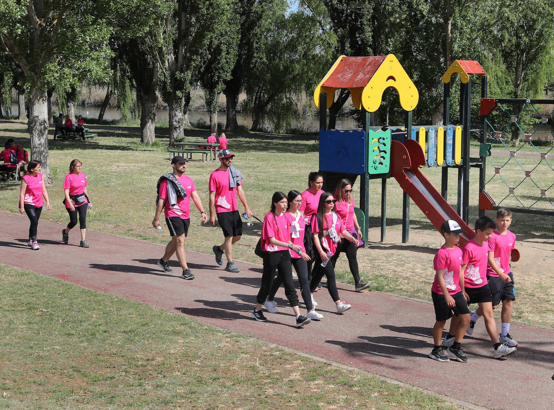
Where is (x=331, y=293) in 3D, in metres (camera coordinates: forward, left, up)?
(14.88, -0.67, -1.09)

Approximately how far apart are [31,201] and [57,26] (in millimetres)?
15043

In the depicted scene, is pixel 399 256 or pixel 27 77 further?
pixel 27 77

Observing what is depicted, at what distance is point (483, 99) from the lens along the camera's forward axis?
23.5 meters

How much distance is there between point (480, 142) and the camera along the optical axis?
26875mm

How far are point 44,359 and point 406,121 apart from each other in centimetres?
1385

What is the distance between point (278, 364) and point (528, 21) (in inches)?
2496

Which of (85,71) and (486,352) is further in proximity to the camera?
(85,71)

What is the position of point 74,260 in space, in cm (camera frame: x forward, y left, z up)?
(1998, 332, -92)

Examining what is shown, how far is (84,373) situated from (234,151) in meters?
51.6

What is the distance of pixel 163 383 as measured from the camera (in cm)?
1083

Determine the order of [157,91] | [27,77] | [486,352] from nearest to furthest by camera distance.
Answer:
[486,352]
[27,77]
[157,91]

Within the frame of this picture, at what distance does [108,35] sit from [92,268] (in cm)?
1830

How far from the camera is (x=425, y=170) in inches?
1852

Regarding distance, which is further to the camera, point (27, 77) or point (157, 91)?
point (157, 91)

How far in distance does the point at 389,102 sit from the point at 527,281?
55.8m

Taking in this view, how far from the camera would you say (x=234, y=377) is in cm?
1114

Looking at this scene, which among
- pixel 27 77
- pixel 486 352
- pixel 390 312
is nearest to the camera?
pixel 486 352

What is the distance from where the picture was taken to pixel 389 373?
37.6 feet

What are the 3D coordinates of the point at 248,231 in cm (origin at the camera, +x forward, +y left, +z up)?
(2598, 61, -55)

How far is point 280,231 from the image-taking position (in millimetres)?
13719

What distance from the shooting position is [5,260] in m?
19.8

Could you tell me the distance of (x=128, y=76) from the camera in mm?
65625
